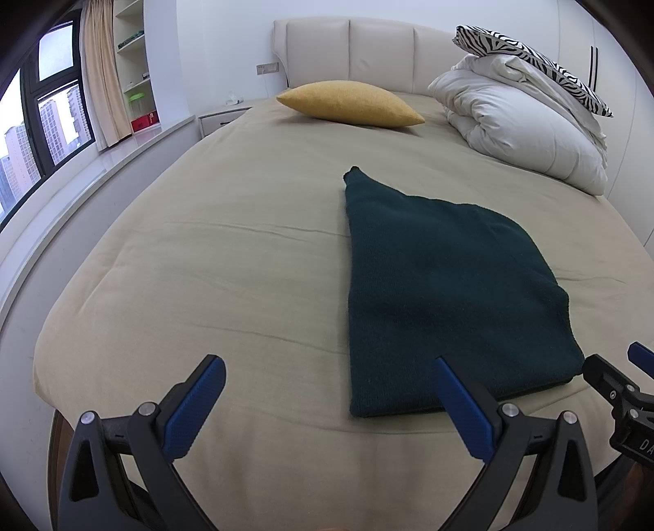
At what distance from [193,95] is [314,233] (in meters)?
2.125

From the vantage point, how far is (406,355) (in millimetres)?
175

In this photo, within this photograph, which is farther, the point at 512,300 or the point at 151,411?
the point at 512,300

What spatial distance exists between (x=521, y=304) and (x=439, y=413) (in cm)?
14.2

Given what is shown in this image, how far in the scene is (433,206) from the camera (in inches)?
12.06

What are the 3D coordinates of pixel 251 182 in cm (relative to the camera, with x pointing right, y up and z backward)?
(-12.0, 15.6, -35.9)

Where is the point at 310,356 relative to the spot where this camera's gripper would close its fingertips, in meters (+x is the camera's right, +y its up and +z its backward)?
(-0.012, -0.020, -0.050)

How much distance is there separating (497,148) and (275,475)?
764 mm

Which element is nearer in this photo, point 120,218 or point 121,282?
point 121,282

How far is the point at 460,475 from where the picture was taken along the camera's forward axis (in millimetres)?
115

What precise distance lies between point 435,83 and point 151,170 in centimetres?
142.9

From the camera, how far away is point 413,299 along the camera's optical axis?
20.9 cm

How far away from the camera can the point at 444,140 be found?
57.2cm

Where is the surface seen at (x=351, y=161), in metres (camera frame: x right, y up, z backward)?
(0.043, 0.217, -0.411)

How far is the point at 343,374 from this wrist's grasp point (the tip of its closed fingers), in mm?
53

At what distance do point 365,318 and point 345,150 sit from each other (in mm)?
389

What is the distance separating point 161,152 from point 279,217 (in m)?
1.376

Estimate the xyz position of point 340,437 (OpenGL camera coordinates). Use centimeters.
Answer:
(0.8, -10.0, -14.1)

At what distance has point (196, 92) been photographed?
1.374 m

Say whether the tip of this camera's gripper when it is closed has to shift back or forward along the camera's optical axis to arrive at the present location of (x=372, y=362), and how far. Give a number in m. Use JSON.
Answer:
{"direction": "forward", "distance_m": 0.041}

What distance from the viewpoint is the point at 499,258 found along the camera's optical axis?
0.788 feet

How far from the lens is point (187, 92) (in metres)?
1.372

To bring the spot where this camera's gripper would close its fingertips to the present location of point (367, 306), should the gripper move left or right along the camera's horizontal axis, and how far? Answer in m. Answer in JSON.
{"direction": "right", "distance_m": 0.033}

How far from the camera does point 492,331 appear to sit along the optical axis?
0.183 metres

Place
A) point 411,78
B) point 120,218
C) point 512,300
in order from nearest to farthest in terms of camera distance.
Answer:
point 512,300
point 120,218
point 411,78

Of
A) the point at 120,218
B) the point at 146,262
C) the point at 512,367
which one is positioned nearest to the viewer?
the point at 512,367
